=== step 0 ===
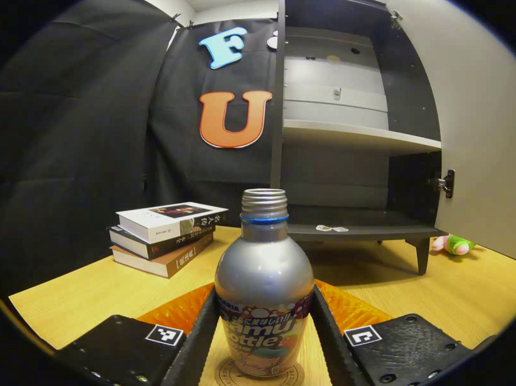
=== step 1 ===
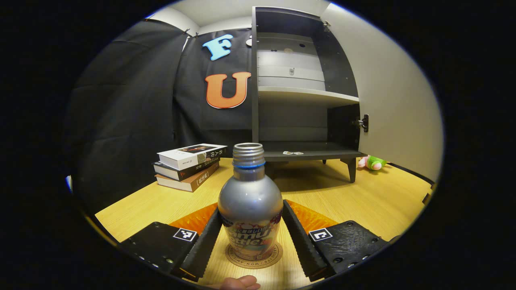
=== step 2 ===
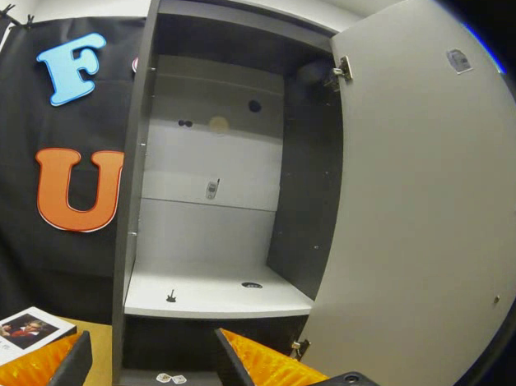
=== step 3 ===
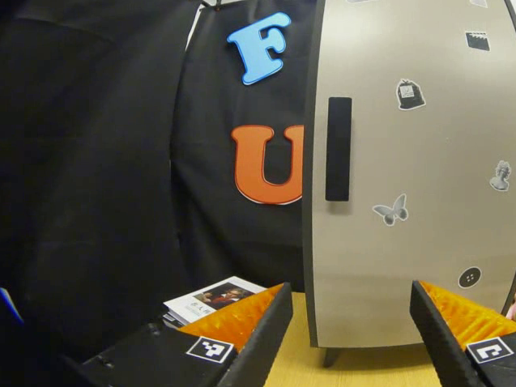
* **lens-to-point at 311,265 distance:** 0.369 m
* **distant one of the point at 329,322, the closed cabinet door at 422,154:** the point at 329,322
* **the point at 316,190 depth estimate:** 0.347 m
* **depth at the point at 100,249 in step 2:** 0.655 m
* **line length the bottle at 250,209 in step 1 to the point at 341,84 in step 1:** 0.572 m
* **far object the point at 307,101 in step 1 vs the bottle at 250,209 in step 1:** the point at 307,101 in step 1
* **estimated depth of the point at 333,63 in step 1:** 0.380 m
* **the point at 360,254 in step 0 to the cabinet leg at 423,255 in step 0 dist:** 0.184 m
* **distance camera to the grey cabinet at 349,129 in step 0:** 0.290 m
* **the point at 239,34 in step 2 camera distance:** 0.447 m
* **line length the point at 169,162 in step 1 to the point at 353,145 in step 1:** 0.627 m
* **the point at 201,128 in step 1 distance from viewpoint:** 0.758 m
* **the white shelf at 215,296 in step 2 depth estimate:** 0.412 m
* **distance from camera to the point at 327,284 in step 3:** 0.365 m
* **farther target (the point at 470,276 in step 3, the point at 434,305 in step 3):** the point at 470,276 in step 3
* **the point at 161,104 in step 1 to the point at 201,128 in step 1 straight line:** 0.340 m
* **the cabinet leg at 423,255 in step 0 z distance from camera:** 0.314 m
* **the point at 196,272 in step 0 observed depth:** 0.395 m
